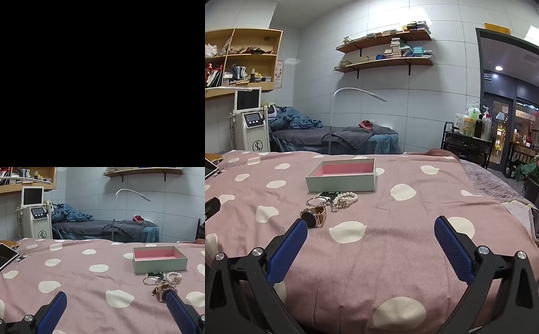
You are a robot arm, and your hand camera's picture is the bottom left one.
### Guess how far the open box near column 160, row 265 is from the lens.
A. 30.4in
B. 15.3in
B

### How far into the scene is the spot at column 173, row 312, counting from the camera?
A. 1.0in
B. 3.3in
C. 1.8in
B

### how about the spot at column 97, row 248, is it farther than 14in from the camera
A. Yes
B. No
A

### What distance is the rose-gold watch near column 162, row 292 from the camera at?
A. 5.8in
B. 2.0in
C. 3.4in
D. 9.9in
D

### Kindly provide the distance between the rose-gold watch near column 162, row 292 and the open box near column 160, row 265.
A. 17.4in
B. 6.2in
C. 10.4in
B

### the depth at the pink spread near column 96, row 307?
A. 27.6in
B. 16.5in
C. 9.9in
C

### Tell me the distance from the viewpoint to the spot at column 23, row 179.
A. 74.1in
B. 47.3in
B

